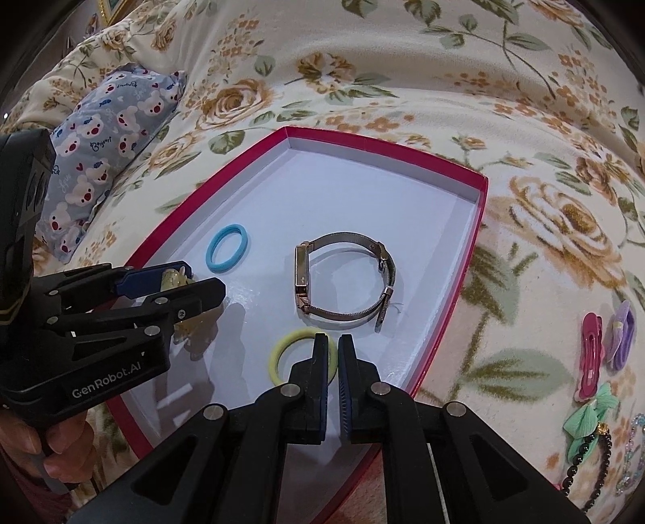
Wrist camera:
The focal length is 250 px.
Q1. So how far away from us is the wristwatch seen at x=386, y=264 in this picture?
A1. Around 14.6 cm

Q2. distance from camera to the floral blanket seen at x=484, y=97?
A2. Around 24.3 cm

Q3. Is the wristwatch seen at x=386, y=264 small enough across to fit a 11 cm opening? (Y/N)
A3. Y

